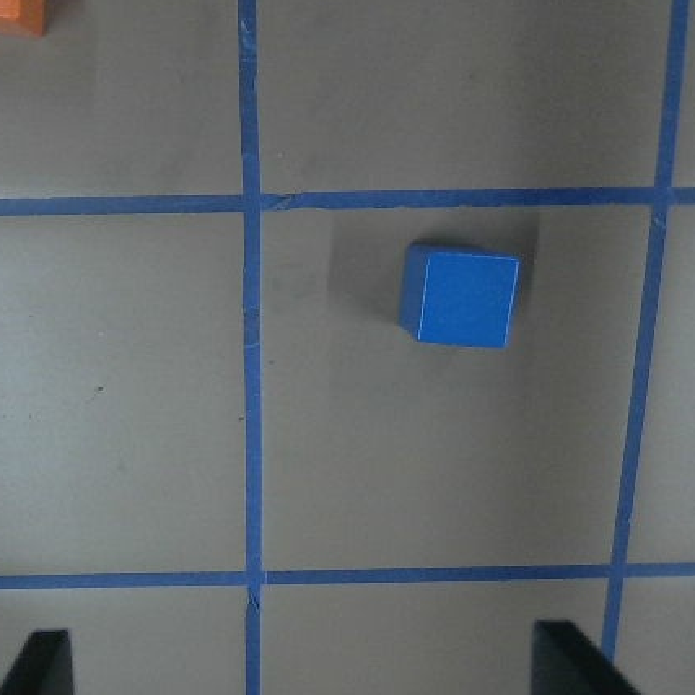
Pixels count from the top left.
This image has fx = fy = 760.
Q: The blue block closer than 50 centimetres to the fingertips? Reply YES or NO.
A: YES
